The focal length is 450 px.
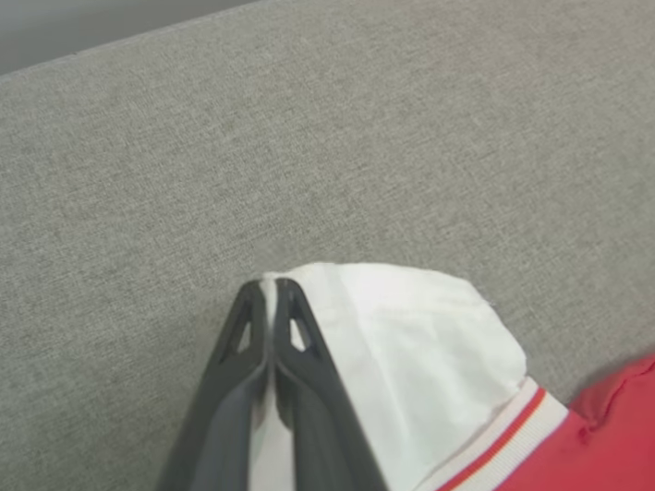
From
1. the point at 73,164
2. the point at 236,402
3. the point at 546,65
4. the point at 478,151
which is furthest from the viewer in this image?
the point at 546,65

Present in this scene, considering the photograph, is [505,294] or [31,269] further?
[505,294]

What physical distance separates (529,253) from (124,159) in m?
0.177

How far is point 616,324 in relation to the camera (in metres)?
0.212

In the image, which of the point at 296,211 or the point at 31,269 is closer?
the point at 31,269

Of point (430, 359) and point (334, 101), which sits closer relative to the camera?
point (430, 359)

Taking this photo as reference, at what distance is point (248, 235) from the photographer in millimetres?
175

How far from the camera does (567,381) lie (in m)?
0.194

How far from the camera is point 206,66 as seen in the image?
0.205 m

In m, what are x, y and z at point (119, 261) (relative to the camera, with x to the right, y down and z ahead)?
(-0.076, 0.006, 0.157)

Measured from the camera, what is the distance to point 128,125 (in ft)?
0.594

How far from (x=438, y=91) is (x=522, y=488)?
6.96 inches

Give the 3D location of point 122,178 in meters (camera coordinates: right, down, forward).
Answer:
(-0.081, -0.027, 0.170)

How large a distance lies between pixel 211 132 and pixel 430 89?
0.111 metres

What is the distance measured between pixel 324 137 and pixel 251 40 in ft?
0.215

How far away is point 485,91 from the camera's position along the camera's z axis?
0.243 meters

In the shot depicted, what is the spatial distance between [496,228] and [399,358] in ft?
0.266

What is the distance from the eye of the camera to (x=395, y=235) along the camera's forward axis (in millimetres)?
194

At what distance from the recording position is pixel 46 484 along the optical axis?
0.125 m

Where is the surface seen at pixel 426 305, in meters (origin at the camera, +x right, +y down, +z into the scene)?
(0.035, 0.022, 0.170)

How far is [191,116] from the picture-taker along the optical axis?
191mm

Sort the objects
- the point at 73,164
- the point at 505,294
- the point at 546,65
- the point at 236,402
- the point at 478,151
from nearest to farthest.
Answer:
1. the point at 236,402
2. the point at 73,164
3. the point at 505,294
4. the point at 478,151
5. the point at 546,65

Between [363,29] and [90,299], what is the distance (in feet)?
0.623
